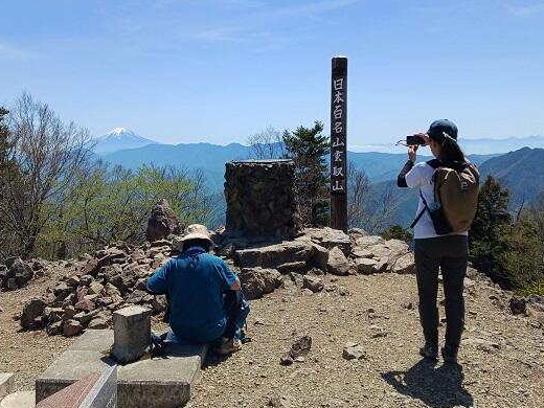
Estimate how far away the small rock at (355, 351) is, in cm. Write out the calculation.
Opposite edges: (342, 352), (365, 352)
Physical span ≈ 24.7 cm
Span in pixels = 365 - 342 = 23 px
Focal length ≈ 570 px
Depth = focal length × physical span / span in pixels = 570 × 24.7 / 23 = 612.1 cm
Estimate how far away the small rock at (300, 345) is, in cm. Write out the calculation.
Opposite edges: (310, 336), (291, 358)
Physical span ≈ 30.9 cm
Span in pixels = √((310 - 291)² + (358 - 336)²) = 29 px
Depth = focal length × physical span / span in pixels = 570 × 30.9 / 29 = 607.3 cm
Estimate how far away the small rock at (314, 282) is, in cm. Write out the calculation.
Opposite edges: (302, 284), (324, 284)
Physical span ≈ 32.6 cm
Span in pixels = 324 - 302 = 22 px
Depth = focal length × physical span / span in pixels = 570 × 32.6 / 22 = 844.6 cm
